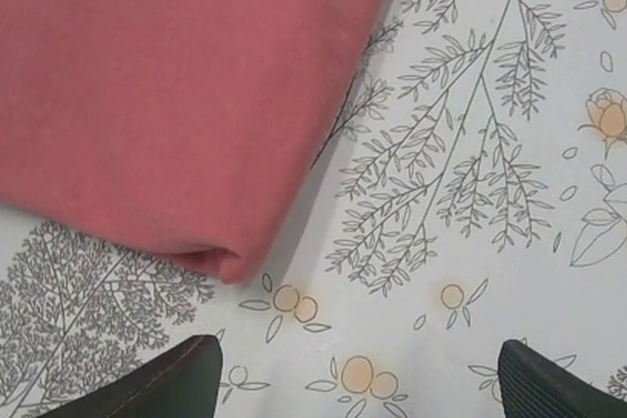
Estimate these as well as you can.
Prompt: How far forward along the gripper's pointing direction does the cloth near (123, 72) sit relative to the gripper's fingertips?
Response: Approximately 10.8 cm.

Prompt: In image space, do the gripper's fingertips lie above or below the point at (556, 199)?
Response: Below.

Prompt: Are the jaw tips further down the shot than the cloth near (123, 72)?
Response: Yes.

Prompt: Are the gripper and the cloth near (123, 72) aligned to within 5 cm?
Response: No

